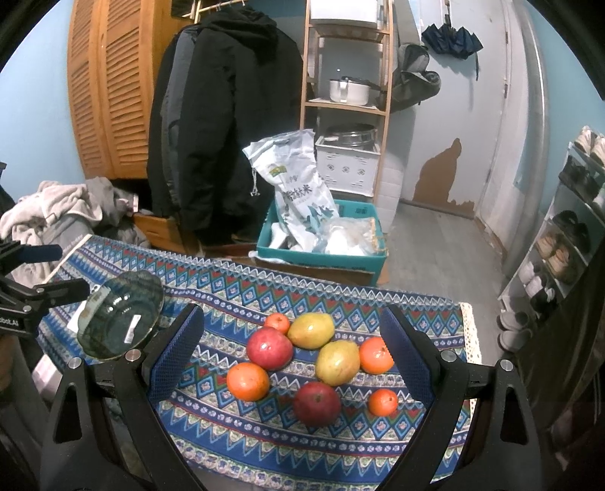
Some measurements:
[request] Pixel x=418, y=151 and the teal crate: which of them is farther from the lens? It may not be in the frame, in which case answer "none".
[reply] Between pixel x=418, y=151 and the teal crate, the more distant from the lens is pixel x=418, y=151.
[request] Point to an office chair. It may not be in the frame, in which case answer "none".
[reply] none
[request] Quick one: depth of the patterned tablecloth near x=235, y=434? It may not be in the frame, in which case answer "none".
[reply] Seen from the camera, the patterned tablecloth near x=235, y=434 lies at a depth of 24.8 cm.
